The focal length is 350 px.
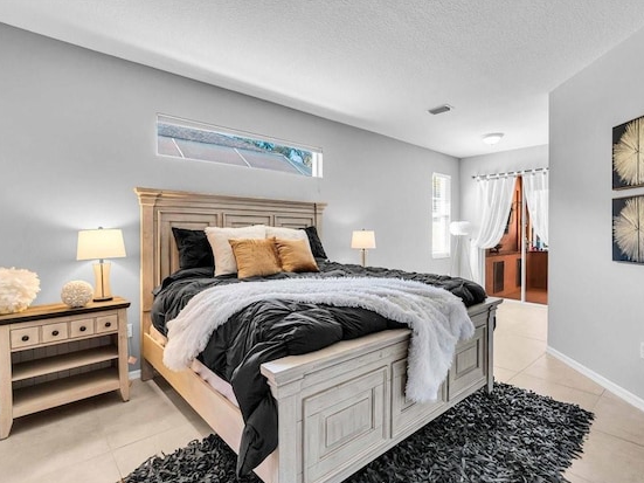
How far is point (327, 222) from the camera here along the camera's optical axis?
4403mm

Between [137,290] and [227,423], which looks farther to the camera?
[137,290]

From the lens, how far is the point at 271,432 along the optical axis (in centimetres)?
125

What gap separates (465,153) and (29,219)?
6.02 meters

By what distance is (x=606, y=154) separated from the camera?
2.75 meters

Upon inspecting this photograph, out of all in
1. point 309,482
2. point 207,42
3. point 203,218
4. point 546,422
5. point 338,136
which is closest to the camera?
point 309,482

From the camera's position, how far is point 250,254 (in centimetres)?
274

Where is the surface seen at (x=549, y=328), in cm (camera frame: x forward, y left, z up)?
(344, -227, -86)

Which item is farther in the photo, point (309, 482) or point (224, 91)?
point (224, 91)

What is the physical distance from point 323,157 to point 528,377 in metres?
3.11

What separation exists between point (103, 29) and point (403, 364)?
2.94 m

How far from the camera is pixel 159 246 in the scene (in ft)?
9.76

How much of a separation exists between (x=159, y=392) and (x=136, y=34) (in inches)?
103

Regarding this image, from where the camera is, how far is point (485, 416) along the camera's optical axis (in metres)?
2.19

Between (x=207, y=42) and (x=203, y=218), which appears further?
(x=203, y=218)

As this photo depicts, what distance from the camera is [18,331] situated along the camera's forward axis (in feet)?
7.07

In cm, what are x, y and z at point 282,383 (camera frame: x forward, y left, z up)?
(125, 14, -50)

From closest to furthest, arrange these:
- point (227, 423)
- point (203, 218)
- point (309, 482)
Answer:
point (309, 482) → point (227, 423) → point (203, 218)

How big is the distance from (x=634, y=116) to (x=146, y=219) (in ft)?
12.3

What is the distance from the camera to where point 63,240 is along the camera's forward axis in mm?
2658

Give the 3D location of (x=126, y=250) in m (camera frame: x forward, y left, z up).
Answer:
(2.91, 1.58, -0.08)

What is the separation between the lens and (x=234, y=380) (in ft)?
4.38

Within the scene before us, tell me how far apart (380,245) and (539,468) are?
3.56 m
